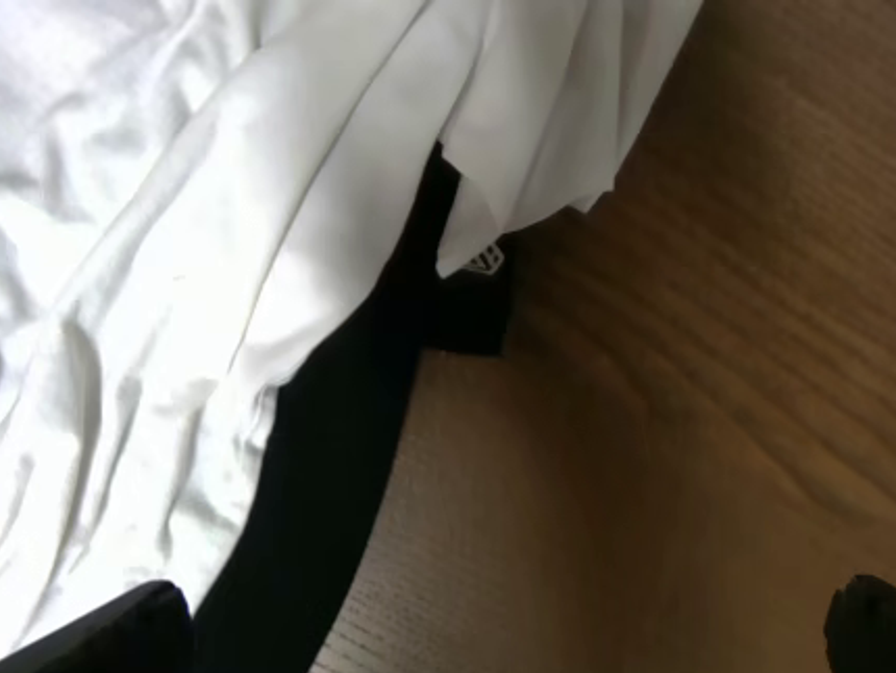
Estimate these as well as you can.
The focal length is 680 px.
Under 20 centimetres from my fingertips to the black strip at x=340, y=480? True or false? true
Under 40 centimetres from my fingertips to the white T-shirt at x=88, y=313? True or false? true
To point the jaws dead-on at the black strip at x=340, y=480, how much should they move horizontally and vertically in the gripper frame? 5.9 centimetres to the left; 6.3 centimetres down
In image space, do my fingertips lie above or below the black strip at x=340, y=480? below
